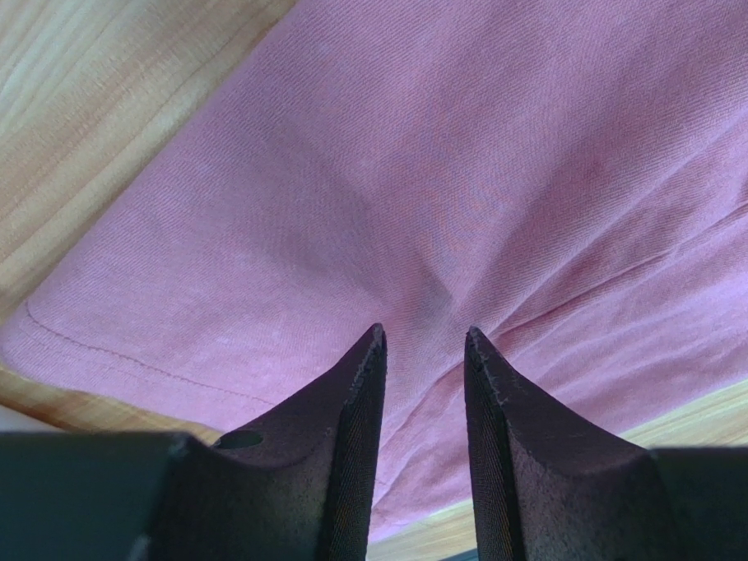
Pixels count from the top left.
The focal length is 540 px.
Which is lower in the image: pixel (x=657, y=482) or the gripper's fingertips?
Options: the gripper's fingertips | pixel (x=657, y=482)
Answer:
pixel (x=657, y=482)
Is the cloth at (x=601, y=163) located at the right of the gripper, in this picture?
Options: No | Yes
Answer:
Yes
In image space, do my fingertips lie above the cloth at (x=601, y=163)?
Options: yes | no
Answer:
no
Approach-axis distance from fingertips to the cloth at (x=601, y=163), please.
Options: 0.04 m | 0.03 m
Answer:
0.03 m
